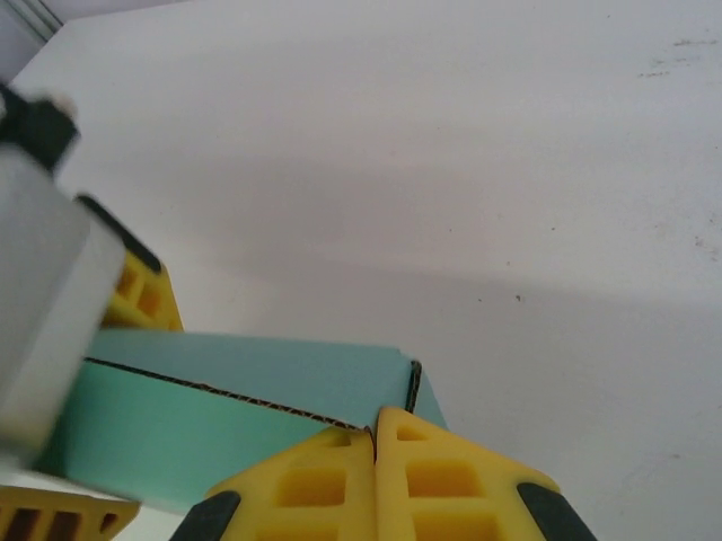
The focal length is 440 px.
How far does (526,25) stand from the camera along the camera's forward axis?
31.5 cm

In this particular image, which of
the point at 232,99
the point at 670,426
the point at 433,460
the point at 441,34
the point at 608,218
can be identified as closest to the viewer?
the point at 433,460

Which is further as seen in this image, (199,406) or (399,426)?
(199,406)

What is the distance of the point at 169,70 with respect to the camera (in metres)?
0.450

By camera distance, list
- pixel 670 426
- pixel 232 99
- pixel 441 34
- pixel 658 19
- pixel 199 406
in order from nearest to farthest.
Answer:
pixel 199 406 → pixel 670 426 → pixel 658 19 → pixel 441 34 → pixel 232 99

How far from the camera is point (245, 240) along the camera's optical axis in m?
0.294

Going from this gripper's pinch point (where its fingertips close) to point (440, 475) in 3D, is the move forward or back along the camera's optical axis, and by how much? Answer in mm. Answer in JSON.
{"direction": "back", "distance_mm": 22}

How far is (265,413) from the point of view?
98 millimetres

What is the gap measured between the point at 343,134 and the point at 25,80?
50.5 cm

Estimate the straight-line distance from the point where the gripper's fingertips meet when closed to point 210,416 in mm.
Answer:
40

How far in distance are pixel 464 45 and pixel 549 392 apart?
0.258 meters

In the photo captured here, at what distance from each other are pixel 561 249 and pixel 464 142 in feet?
0.318

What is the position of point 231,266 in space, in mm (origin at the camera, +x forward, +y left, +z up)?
(287, 85, 2)

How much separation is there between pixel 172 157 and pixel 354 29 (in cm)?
19.2

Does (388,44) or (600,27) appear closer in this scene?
(600,27)

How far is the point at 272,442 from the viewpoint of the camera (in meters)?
0.098

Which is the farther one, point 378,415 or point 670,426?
point 670,426

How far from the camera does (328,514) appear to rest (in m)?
0.059

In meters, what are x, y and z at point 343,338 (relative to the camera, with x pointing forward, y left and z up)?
(0.235, 0.010, -0.037)

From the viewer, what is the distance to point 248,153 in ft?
1.116

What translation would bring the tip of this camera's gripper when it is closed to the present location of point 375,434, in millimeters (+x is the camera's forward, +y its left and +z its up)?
(-11, -1, 5)

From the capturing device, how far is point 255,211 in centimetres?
30.6

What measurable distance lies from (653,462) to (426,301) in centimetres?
11.6

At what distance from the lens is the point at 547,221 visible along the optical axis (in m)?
0.232

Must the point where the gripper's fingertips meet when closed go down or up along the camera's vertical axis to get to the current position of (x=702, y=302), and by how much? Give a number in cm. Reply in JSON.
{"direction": "up", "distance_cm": 2.1}

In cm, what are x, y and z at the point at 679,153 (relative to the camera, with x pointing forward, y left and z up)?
(22.8, -16.5, 6.1)

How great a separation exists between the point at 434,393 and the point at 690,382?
0.342 ft
